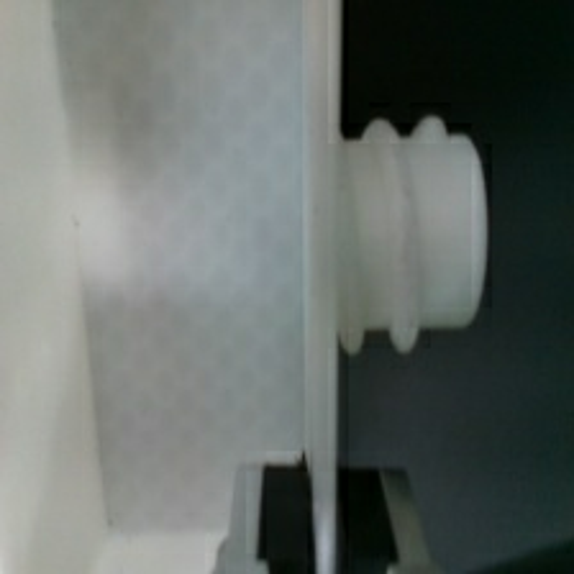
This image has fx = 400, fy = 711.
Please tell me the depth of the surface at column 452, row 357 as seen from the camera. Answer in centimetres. 12.8 centimeters
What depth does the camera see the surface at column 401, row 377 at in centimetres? 12.8 centimeters
